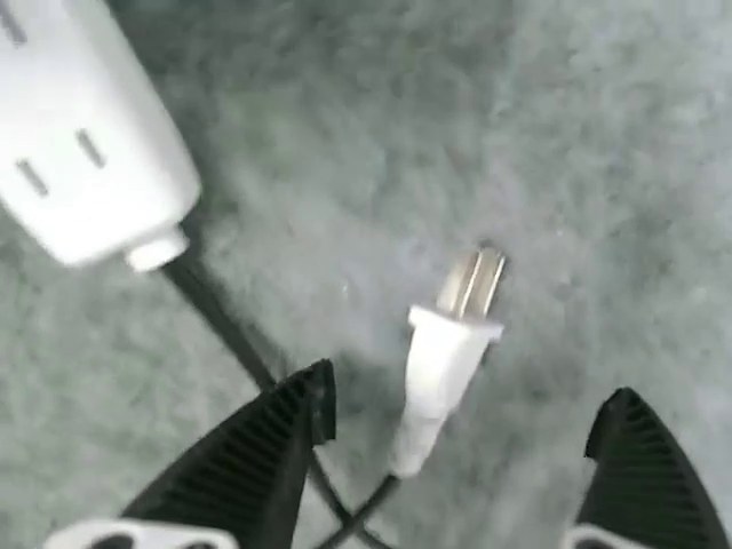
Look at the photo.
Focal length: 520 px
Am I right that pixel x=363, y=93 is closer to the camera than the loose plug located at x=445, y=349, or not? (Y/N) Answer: Y.
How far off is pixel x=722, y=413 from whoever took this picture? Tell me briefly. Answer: Close to 15.6 centimeters.
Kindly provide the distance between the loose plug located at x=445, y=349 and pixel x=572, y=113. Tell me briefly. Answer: Best guess: 6.4 centimeters.
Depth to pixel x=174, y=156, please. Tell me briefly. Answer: Looks like 10.3 centimeters.
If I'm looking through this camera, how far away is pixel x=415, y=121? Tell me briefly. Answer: About 11.7 centimeters.
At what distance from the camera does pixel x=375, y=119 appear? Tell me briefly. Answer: I'd say 11.6 centimeters.
